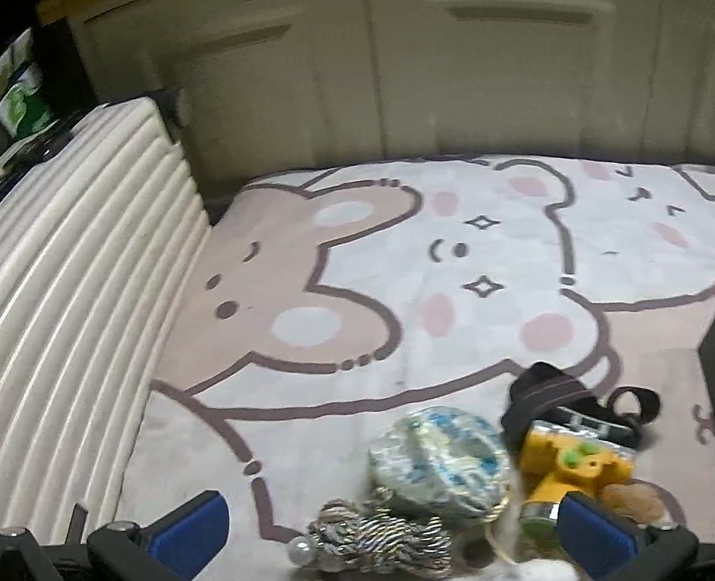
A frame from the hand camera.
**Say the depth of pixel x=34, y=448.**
~0.285 m

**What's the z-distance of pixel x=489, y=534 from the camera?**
~0.273 m

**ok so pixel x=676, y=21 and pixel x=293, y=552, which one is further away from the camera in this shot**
pixel x=676, y=21

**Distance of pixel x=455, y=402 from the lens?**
~0.360 m

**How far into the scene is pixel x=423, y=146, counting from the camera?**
~0.630 m

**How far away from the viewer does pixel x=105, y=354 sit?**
~0.386 m

